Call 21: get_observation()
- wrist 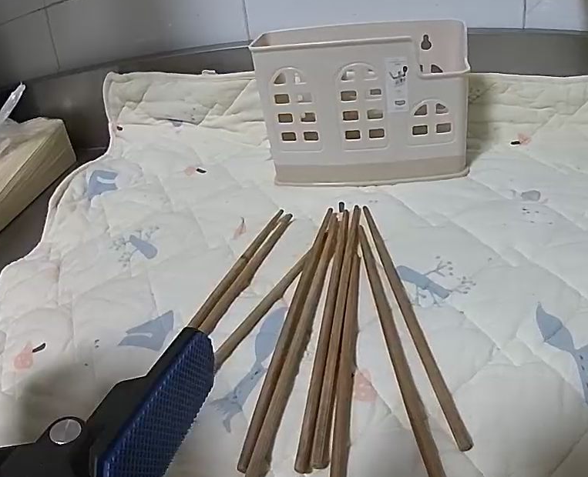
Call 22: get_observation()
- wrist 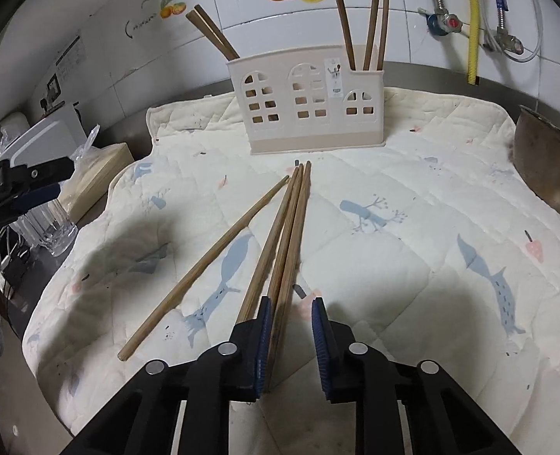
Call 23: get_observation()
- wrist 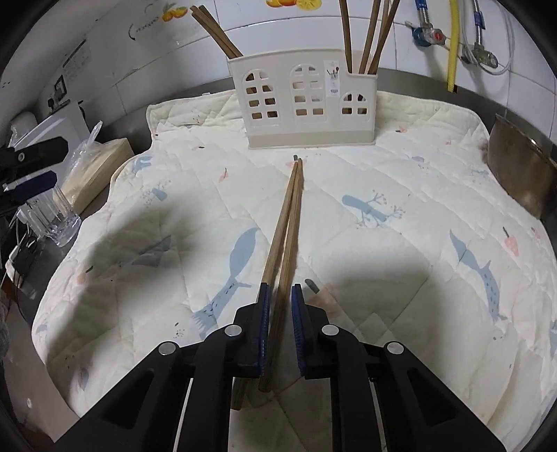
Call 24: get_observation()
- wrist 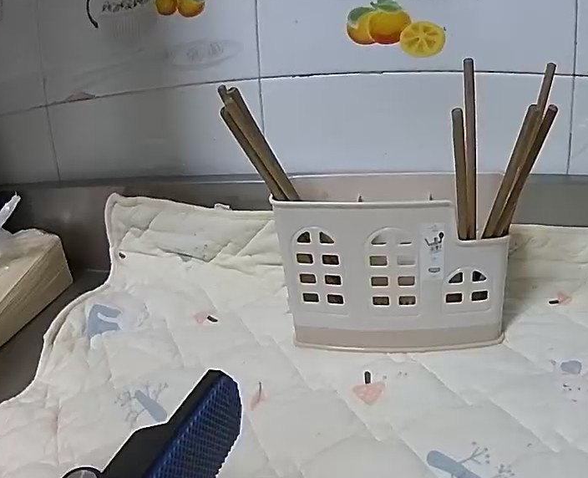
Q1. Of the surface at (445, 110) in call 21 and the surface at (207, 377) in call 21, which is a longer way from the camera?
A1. The surface at (445, 110) in call 21.

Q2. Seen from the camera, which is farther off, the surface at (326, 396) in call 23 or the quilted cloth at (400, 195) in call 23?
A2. The quilted cloth at (400, 195) in call 23, by depth.

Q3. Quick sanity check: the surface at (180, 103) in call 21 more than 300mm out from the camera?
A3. yes

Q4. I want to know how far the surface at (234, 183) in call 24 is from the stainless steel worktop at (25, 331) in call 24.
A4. Around 323mm, point to point.

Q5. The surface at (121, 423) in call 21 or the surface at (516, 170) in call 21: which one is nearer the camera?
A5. The surface at (121, 423) in call 21, I think.

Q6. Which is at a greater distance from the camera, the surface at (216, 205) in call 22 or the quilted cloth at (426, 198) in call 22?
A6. The surface at (216, 205) in call 22 lies farther out.

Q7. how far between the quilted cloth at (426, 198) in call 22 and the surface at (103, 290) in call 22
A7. 335mm or so.

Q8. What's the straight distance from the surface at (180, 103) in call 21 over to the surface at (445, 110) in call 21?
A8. It's about 334mm.

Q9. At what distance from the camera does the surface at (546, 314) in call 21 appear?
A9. Estimated at 282mm.

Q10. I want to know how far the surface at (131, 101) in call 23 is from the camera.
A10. About 381mm from the camera.

